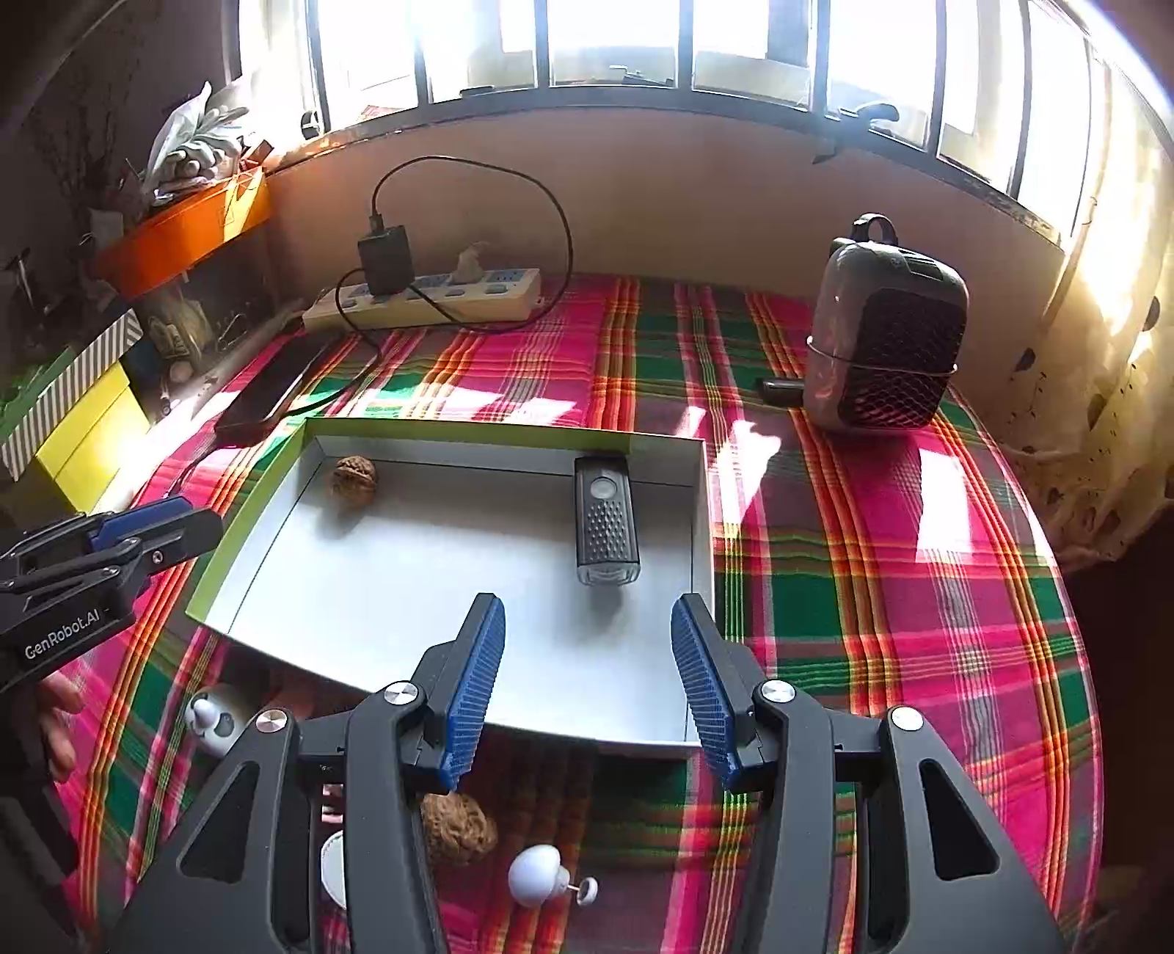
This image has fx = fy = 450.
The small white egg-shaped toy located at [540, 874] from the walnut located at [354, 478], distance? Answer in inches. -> 8 in
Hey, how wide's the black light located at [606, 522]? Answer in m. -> 0.03 m
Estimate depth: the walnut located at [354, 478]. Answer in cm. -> 23 cm
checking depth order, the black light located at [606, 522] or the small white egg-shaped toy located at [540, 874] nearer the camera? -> the small white egg-shaped toy
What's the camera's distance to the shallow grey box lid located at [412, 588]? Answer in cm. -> 21 cm
